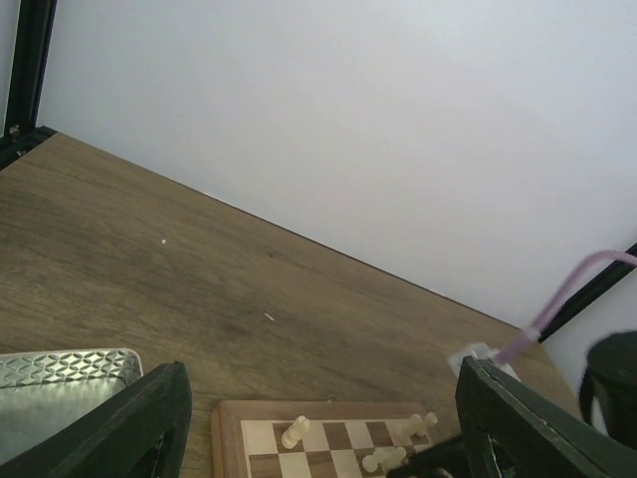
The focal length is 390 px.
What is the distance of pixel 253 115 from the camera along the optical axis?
0.65 meters

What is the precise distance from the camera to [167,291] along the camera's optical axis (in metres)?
0.48

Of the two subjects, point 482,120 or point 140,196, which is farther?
point 482,120

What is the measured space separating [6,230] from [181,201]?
25.2 centimetres

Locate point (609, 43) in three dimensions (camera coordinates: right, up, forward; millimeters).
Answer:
(472, 327, 635)

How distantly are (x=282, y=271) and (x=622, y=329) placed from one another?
2.582 feet

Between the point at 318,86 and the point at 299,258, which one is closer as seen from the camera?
the point at 318,86

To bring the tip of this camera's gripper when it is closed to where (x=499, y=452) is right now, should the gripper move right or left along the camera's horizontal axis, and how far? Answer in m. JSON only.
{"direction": "right", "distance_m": 0.036}

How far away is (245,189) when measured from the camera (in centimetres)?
73.1

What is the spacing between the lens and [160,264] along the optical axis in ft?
1.69

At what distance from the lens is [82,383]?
13.61 inches

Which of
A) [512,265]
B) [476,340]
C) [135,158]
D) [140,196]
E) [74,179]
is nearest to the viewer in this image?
[74,179]

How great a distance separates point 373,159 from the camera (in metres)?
0.72

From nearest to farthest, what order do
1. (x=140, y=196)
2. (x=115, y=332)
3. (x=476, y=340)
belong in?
(x=115, y=332) → (x=140, y=196) → (x=476, y=340)

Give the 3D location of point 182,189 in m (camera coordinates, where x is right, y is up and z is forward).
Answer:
(-0.242, 0.091, 0.673)

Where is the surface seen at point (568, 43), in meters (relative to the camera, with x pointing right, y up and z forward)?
(0.403, 0.325, 0.630)

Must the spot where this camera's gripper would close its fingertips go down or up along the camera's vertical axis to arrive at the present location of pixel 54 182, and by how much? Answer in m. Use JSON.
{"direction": "up", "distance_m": 0.116}

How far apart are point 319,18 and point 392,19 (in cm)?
11.1

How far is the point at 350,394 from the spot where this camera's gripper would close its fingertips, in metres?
0.45

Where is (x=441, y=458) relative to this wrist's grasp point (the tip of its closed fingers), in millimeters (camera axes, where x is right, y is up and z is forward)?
(82, -116, 175)

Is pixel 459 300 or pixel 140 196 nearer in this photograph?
pixel 140 196

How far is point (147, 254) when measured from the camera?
1.690 feet

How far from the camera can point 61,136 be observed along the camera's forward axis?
609 mm

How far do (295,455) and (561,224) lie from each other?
756mm

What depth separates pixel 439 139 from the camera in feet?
2.32

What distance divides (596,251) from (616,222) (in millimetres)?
78

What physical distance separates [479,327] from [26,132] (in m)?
0.94
